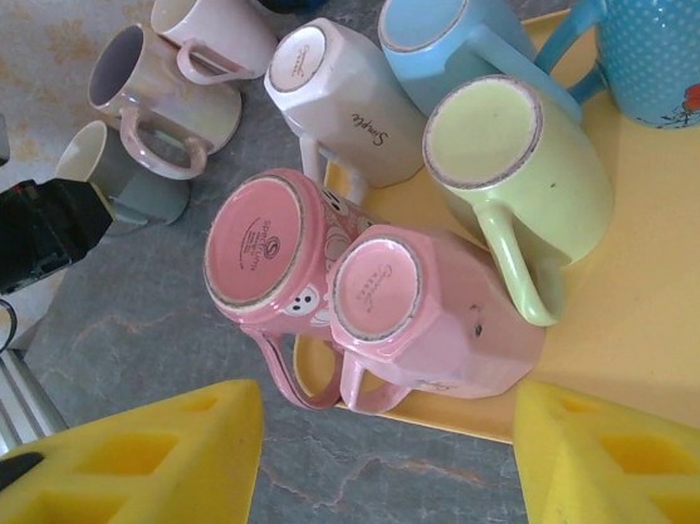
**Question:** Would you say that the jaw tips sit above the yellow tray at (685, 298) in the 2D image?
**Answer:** No.

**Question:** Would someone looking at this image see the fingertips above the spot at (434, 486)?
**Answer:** Yes.

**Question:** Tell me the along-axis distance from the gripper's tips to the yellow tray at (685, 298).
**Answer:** 0.135 meters.

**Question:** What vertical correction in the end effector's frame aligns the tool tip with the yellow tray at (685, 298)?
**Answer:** Down by 0.071 meters.

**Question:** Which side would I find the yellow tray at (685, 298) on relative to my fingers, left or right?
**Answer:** Right.

